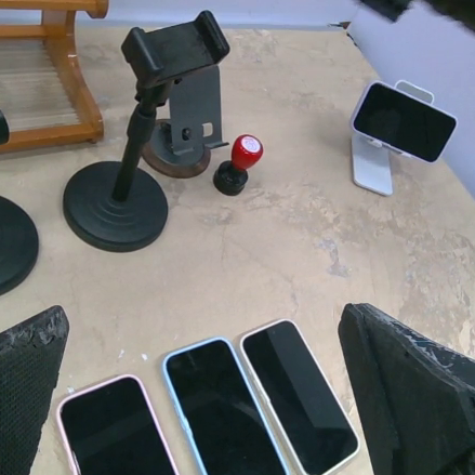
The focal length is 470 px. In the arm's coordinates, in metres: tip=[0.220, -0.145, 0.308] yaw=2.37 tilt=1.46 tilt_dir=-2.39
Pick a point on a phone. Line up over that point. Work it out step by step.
Phone: pixel (222, 418)
Where the gripper would land: (97, 464)
Offset right in the picture ≈ 0.104 m
Offset up in the picture ≈ 0.045 m
Picture right, in the arm's axes = (cos(yaw), sin(yaw)) = (cos(2.37), sin(2.37)) = (-0.717, 0.697)
Picture up, in the arm's axes = (-sin(yaw), cos(yaw)) = (-0.697, -0.717)
Move = offset right · picture right + offset up · picture up = 0.104 · (-0.717, 0.697) + 0.045 · (-0.697, -0.717) = (-0.106, 0.040) m
Target = tip + move = (0.220, -0.145) + (-0.106, 0.040) = (0.114, -0.105) m
Length of the move = √((-0.106)² + 0.040²) = 0.113 m
Lined up before moving (within 0.02 m)? 0.113 ≥ 0.02, so no
